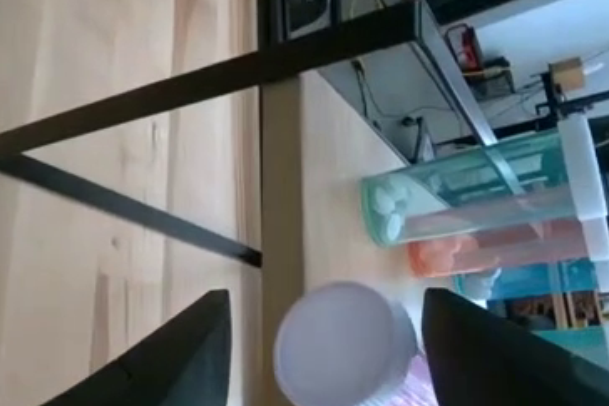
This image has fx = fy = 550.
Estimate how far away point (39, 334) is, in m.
0.223
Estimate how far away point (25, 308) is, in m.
0.220
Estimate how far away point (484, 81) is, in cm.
533.8
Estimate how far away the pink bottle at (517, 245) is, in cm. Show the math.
True span ≈ 6.1 cm
Edges: (410, 256), (607, 236)
Apparent span = √((607 − 410)² + (256 − 236)²) = 198 px
Depth = focal length × true span ÷ apparent span = 550 × 6.1 ÷ 198 = 16.9 cm
